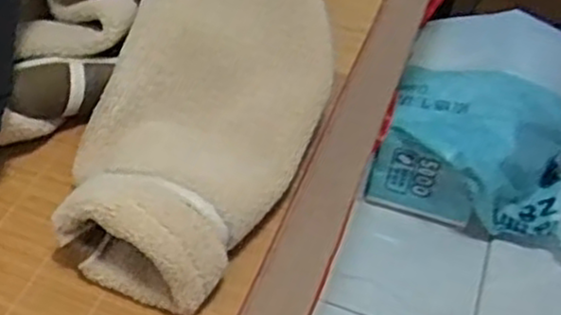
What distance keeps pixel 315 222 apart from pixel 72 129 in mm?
235

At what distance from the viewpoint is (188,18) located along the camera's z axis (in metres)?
0.683

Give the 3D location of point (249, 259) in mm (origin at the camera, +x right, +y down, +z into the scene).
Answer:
(-26, 80, 586)

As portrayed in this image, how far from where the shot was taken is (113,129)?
626 mm

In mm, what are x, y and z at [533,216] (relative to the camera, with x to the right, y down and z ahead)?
(391, 94, 1269)

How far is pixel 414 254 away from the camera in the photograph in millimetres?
1243

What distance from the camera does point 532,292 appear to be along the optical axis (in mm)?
1210

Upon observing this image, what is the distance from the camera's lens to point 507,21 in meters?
1.347

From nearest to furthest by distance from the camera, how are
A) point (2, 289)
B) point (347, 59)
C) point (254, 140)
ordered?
point (2, 289) → point (254, 140) → point (347, 59)

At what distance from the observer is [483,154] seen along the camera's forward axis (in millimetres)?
1185

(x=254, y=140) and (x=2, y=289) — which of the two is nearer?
(x=2, y=289)

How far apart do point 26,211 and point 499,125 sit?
802 millimetres

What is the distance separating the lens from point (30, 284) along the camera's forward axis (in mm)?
544

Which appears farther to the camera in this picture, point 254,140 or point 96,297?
point 254,140

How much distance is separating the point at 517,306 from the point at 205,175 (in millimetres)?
760

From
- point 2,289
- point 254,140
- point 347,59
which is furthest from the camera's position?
point 347,59

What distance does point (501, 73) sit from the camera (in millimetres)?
1237

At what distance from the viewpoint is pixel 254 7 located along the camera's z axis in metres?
0.702

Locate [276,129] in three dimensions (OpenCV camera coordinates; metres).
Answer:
(-0.005, -0.024, 0.641)

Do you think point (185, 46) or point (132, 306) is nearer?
point (132, 306)

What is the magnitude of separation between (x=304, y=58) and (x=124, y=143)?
0.601 feet

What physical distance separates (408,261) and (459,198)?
0.131 meters

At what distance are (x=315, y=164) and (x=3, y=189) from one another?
277mm
